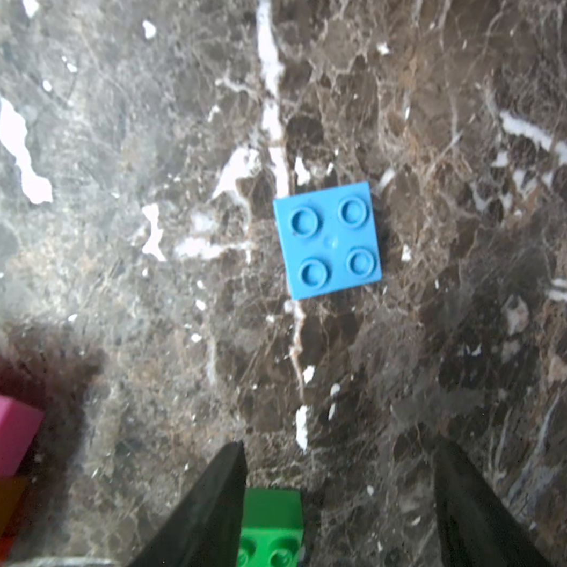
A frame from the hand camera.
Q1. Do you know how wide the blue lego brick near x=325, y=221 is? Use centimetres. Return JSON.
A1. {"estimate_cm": 3.2}

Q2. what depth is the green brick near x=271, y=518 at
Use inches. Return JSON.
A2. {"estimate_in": 5.5}

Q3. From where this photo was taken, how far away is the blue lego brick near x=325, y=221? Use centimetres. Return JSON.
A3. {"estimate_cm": 11.8}

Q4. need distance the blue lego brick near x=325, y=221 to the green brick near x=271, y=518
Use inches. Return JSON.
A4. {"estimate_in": 4.3}

